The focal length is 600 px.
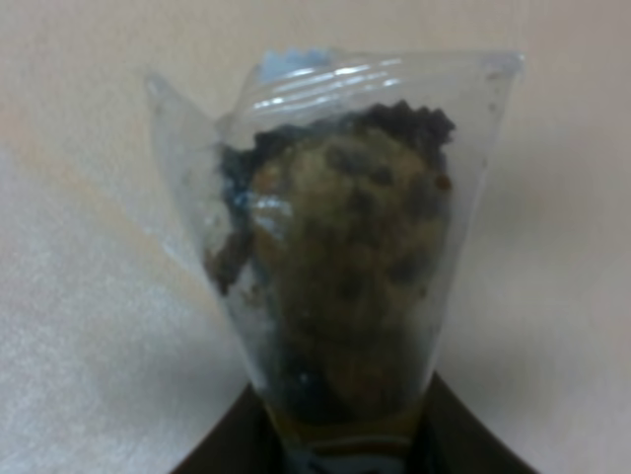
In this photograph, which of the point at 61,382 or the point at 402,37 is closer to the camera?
the point at 402,37

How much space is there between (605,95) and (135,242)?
0.585ft

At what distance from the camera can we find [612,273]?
0.823 feet

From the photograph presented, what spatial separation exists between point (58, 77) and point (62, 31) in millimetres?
14

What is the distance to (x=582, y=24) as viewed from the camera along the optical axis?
0.211 m

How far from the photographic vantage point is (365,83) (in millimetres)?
210

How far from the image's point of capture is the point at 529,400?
26.8cm

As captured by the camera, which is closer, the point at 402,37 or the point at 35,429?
the point at 402,37

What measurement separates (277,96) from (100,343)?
11.2 centimetres

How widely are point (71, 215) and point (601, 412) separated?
0.243 metres

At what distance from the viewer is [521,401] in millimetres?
267

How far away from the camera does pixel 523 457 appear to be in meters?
0.280

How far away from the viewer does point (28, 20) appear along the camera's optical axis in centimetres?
18.3

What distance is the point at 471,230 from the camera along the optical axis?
0.232m

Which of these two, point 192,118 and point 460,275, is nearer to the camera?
point 192,118

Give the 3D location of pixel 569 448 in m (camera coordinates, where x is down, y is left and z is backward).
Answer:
(0.100, -0.119, -0.283)

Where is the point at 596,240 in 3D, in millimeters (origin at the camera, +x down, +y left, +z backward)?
(3, -114, -244)
